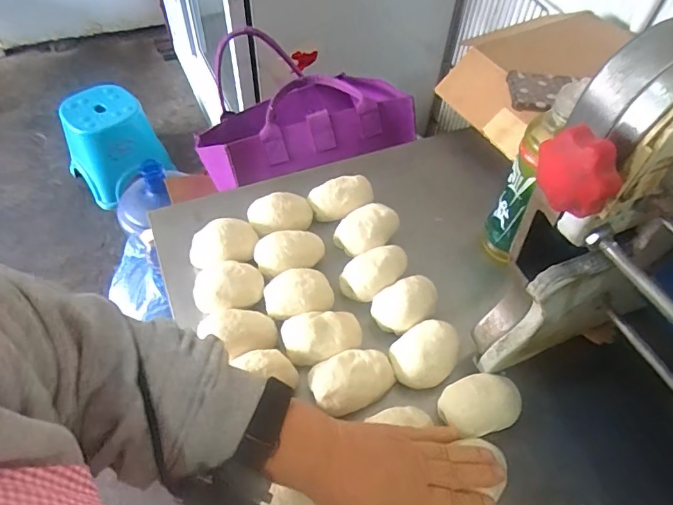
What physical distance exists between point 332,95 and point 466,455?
1.995ft

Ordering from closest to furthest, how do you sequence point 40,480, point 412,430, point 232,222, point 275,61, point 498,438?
point 40,480
point 412,430
point 498,438
point 232,222
point 275,61

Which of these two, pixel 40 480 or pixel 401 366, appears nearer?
pixel 40 480

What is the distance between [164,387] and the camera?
0.318 metres

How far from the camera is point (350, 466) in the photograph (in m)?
0.354

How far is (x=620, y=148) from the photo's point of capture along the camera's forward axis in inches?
9.90

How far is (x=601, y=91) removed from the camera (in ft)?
0.850

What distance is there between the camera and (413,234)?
0.622 m

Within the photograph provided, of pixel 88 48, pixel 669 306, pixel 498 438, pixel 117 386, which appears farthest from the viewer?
pixel 88 48

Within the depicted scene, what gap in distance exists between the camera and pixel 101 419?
297mm

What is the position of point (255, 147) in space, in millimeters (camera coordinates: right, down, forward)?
(-125, -162, 754)

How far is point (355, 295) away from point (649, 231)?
282 millimetres

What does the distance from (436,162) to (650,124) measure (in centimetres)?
47.1

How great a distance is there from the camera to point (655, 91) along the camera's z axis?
23.6cm

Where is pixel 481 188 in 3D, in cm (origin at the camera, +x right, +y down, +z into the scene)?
(20.3, -8.9, 68.4)

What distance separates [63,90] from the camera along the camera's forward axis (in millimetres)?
1881

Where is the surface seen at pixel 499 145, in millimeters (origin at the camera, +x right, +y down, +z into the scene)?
(230, -151, 692)

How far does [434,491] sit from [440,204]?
383 mm

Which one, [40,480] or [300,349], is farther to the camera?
[300,349]

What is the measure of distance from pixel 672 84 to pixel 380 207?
377 mm

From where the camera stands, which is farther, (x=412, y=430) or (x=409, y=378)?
(x=409, y=378)

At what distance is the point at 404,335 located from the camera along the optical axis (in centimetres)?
50.4

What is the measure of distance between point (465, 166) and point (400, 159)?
93mm
